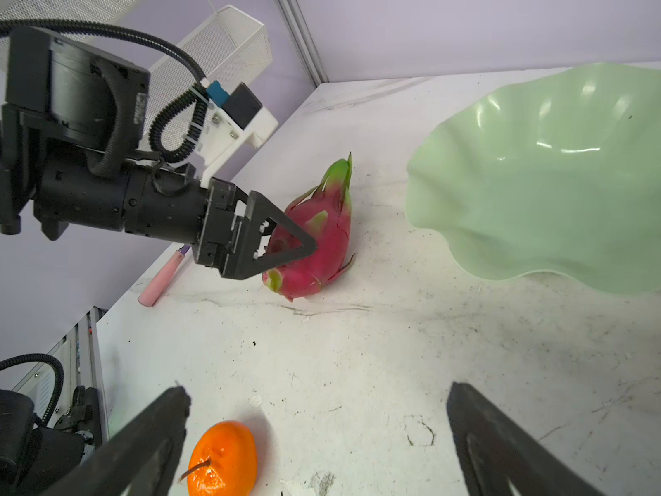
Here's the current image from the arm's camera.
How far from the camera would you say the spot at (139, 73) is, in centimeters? approx. 17.5cm
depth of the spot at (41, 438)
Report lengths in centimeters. approx. 27.7cm
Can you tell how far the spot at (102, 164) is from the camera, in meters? approx. 0.180m
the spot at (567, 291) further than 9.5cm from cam yes
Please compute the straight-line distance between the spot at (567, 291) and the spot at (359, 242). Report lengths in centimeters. approx. 19.8cm
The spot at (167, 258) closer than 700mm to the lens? yes
